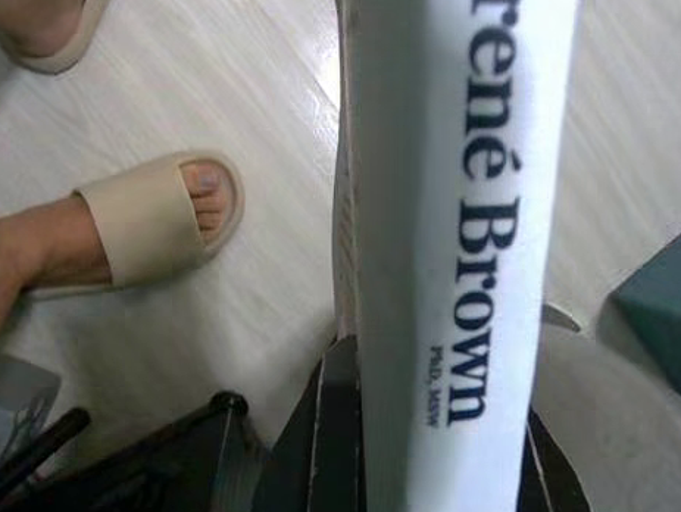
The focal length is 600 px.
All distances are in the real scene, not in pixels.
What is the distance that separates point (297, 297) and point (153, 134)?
219 mm

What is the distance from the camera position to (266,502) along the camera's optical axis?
65 millimetres

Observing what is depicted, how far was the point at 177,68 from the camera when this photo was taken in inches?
23.75

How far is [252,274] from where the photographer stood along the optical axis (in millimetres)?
637

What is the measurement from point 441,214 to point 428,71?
0.038 ft

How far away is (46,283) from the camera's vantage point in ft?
1.865

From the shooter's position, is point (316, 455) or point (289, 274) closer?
point (316, 455)

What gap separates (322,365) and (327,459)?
18 mm

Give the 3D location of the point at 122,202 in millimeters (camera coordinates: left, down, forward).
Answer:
(199, -49, 562)

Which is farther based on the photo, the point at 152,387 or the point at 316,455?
the point at 152,387

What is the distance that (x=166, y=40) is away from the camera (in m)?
0.599

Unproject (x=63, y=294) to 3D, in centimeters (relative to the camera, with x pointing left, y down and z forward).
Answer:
(27.7, 4.0, 61.1)

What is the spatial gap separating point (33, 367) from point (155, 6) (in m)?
0.380

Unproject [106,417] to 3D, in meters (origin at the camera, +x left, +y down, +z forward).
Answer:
(0.247, 0.171, 0.633)

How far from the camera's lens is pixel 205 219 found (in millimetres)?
593

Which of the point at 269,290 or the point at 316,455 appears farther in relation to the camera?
the point at 269,290

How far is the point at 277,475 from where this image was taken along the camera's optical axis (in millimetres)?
68

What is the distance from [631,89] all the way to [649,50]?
46mm

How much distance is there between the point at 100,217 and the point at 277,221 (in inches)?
6.69

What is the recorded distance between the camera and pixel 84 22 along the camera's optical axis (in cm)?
58.1

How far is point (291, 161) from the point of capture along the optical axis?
0.625 meters
